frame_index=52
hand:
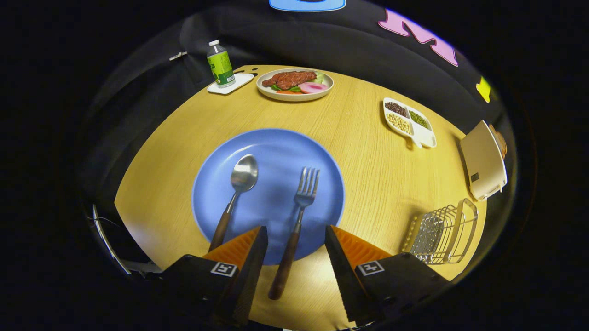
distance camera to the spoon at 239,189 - 0.20 m
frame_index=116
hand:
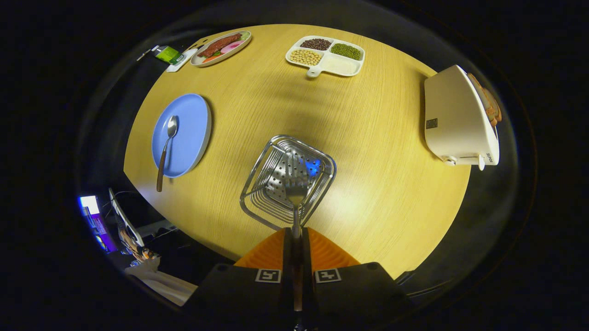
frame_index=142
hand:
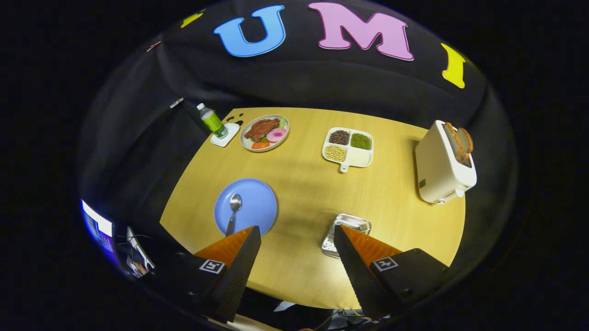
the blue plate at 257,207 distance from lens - 0.41 m
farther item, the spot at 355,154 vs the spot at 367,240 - the spot at 355,154
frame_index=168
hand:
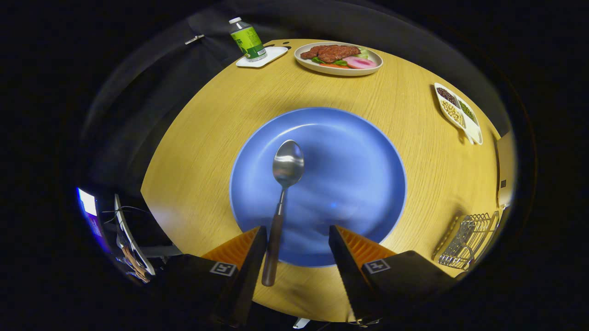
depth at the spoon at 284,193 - 0.18 m
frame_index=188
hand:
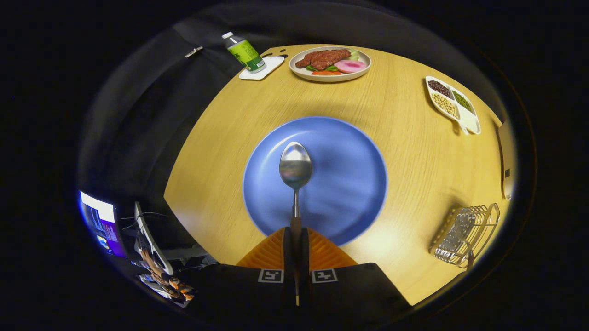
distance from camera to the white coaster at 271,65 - 0.37 m
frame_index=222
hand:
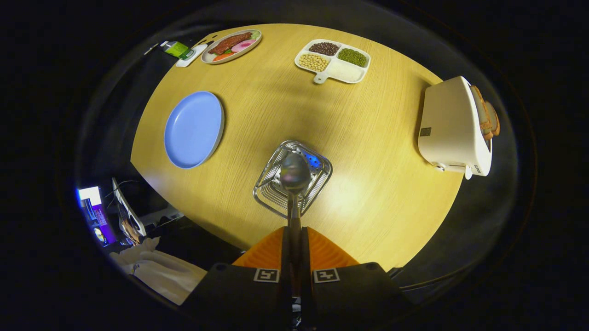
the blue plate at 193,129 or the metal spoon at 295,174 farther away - the blue plate
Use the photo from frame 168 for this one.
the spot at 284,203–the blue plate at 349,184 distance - 0.08 m
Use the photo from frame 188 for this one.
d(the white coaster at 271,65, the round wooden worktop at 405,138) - 0.46 m
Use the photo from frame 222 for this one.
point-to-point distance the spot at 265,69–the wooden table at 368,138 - 0.30 m
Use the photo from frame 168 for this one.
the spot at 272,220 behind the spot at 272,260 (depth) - 0.04 m
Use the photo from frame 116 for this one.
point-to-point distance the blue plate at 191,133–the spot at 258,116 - 0.16 m
